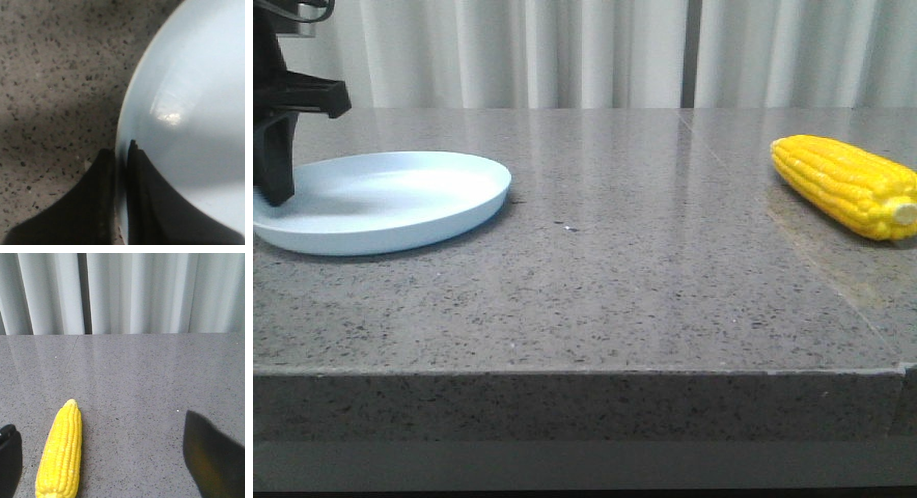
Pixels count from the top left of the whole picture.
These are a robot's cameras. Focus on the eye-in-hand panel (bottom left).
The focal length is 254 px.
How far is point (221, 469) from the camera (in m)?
0.086
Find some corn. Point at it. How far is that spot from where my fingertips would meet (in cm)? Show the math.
Where the fingertips would meet: at (105, 440), depth ≈ 11.7 cm
Corn: at (61, 457), depth ≈ 31.3 cm
Ahead = object depth - fingertip depth = 31.3 - 11.7 = 19.6 cm
Right of the fingertips ≈ -4.9 cm
Down from the fingertips ≈ 7.4 cm
Straight-line distance = √(ahead² + right² + down²) = √(19.6² + (-4.9)² + 7.4²) = 21.5 cm
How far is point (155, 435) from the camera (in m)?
0.401
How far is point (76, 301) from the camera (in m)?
0.712
